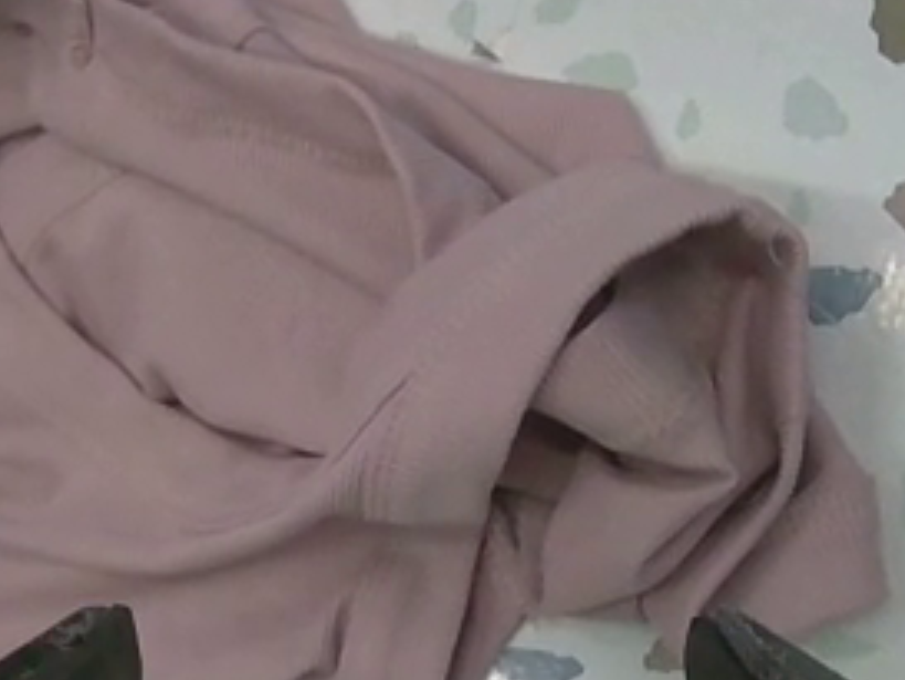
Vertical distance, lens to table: 278 mm
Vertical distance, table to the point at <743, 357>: 18 mm
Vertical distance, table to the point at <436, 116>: 19 mm
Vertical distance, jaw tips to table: 141 mm
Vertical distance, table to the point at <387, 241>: 24 mm
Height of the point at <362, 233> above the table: 25 mm
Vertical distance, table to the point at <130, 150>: 32 mm
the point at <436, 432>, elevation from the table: 55 mm
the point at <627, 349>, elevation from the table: 48 mm
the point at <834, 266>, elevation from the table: 0 mm
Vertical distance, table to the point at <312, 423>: 22 mm
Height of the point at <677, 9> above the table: 0 mm
